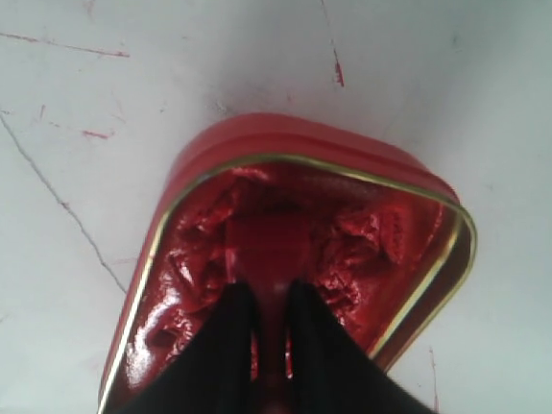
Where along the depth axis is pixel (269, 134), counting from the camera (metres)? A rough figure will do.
Approx. 0.13 m

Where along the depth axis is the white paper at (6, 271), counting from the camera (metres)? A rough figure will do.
Approx. 0.18 m

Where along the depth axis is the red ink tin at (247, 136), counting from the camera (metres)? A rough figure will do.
Approx. 0.13 m

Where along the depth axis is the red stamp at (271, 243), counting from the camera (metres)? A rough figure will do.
Approx. 0.11 m

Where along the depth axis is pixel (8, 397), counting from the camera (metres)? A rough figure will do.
Approx. 0.20 m

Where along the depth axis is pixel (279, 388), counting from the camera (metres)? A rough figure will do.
Approx. 0.11 m

